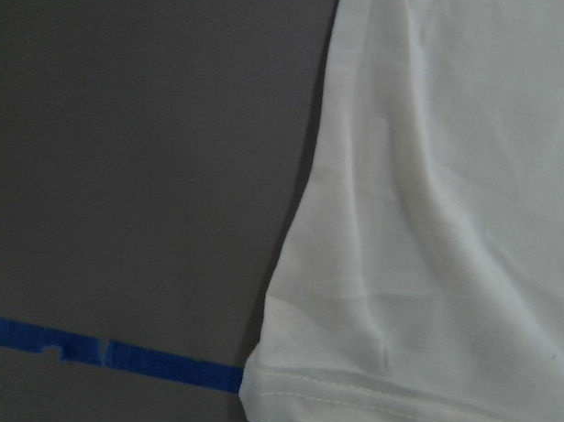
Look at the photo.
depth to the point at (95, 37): 0.14 m
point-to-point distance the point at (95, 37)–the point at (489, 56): 0.14 m
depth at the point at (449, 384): 0.16 m
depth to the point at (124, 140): 0.15 m
